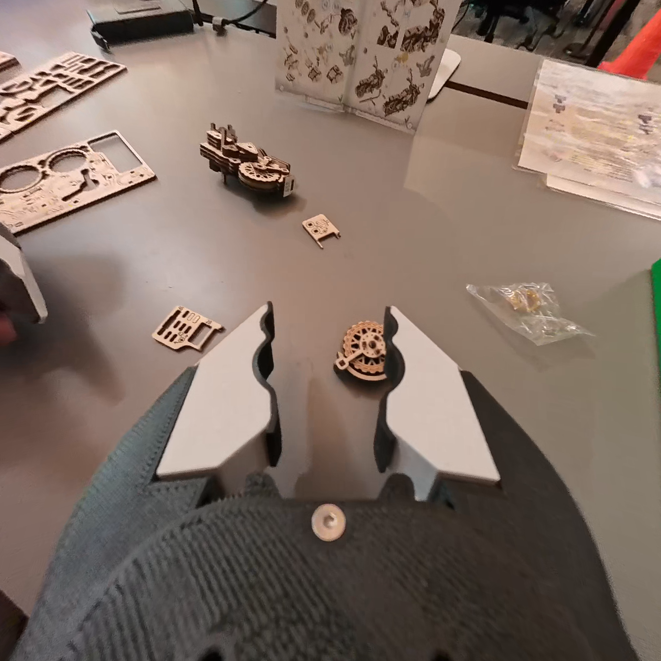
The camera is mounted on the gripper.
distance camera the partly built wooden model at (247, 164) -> 23.9 cm.
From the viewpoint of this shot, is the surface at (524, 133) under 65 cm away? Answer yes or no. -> Yes.
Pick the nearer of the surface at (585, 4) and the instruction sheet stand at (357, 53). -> The instruction sheet stand at (357, 53).
